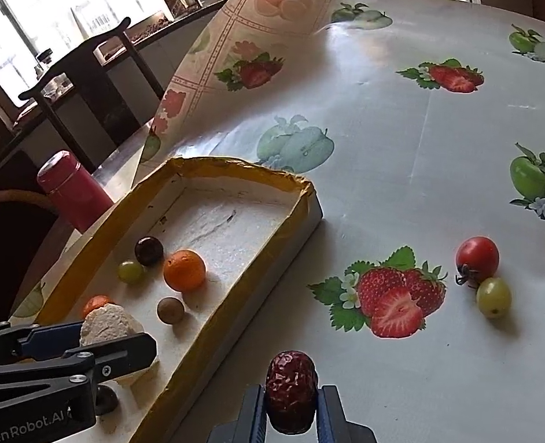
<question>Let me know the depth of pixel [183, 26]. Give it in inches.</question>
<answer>~47 in</answer>
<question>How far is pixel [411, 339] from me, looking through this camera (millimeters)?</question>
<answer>~199 mm</answer>
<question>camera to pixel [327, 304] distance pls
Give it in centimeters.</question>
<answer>~24 cm</answer>
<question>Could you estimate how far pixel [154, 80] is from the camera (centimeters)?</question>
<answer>~120 cm</answer>
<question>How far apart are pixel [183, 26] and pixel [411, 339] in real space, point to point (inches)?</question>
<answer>~54 in</answer>
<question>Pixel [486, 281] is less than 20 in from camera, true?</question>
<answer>yes</answer>
